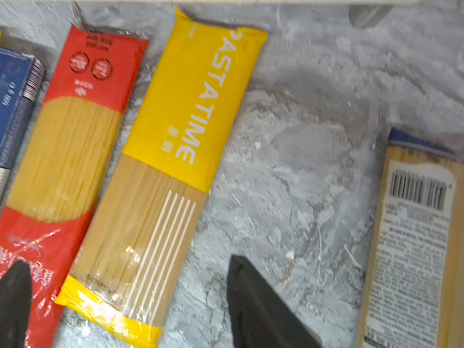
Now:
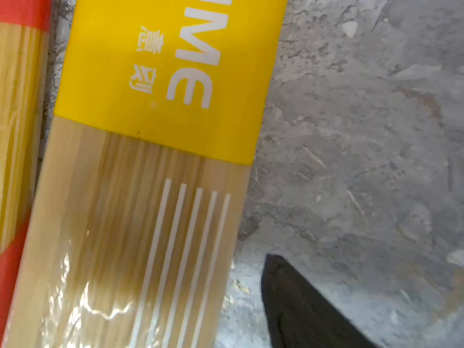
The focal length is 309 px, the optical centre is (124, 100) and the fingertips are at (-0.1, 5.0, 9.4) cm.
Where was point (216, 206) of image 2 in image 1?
[189, 207]
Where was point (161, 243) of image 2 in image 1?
[162, 219]
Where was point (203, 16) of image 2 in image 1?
[195, 126]
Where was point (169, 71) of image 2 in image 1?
[178, 145]
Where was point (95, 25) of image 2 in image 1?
[150, 118]
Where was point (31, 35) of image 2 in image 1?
[117, 115]
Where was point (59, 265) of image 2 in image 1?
[115, 223]
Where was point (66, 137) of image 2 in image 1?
[128, 163]
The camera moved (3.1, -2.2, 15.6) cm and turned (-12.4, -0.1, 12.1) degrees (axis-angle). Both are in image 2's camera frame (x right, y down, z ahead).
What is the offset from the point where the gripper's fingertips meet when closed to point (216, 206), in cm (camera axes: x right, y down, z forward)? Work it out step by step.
Match in image 1: (189, 207)
Lens distortion: small, but non-square pixels can throw off triangulation
Depth by eye ≈ 11.1 cm
Right of the camera ≈ 3.3 cm
Down from the camera ≈ 3.6 cm
From the fingertips = (right, down, depth) − fingertips = (3.3, 3.6, 11.1) − (-0.1, 5.0, 9.4) = (3.4, -1.4, 1.7) cm
Between the fingers? no
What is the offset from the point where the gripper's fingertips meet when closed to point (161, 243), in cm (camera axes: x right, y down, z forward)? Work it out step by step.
Match in image 1: (162, 219)
Lens distortion: small
Corrected for the turn = (162, 219) rotated by (12.4, 0.1, -12.1) degrees = (177, 138)
Shift in y = 138 − 243 = -105 px
Pixels from centre = 138 − 100 = 38 px
Depth = (focal length × move down − pixels from centre × move ahead) / shift = (309 × (-2.2) − 38 × 15.6) / (-105) = (-679.8 − 592.8) / (-105) = -1272.6 / (-105) = 12.1 cm
Right of the camera ≈ 1.5 cm
Down from the camera ≈ 5.3 cm
From the fingertips = (right, down, depth) − fingertips = (1.5, 5.3, 12.1) − (-0.1, 5.0, 9.4) = (1.6, 0.3, 2.7) cm
Between the fingers? no
